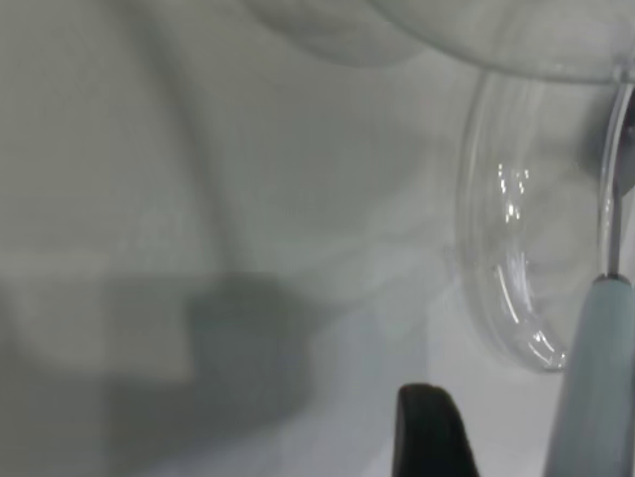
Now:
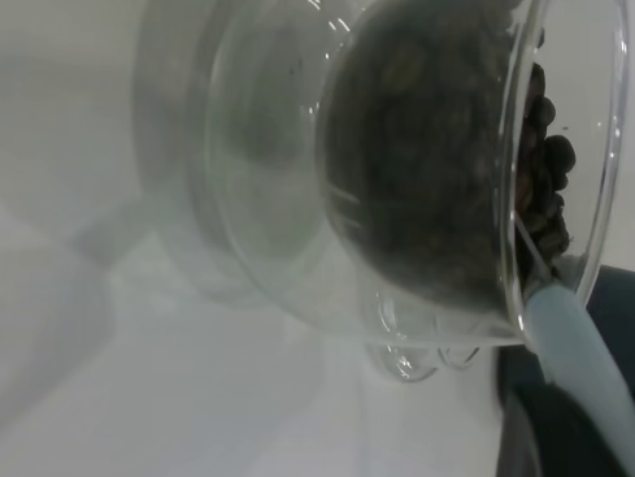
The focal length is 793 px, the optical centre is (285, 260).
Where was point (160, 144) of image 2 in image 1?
out of view
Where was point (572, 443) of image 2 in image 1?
on the gripper
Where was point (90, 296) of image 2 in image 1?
out of view
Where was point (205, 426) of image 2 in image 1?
[278, 270]
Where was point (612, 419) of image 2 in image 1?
on the gripper
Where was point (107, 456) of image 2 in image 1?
[94, 288]
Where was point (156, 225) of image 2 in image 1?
out of view
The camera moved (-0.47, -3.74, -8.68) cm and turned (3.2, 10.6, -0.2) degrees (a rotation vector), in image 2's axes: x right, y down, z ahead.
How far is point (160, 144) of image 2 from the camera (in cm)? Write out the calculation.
Match in image 1: out of view, so can't triangulate
Estimated depth ≈ 19.3 cm
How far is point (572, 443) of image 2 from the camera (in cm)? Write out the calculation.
Match in image 1: it moves with the camera, so can't triangulate
Estimated depth ≈ 10.6 cm
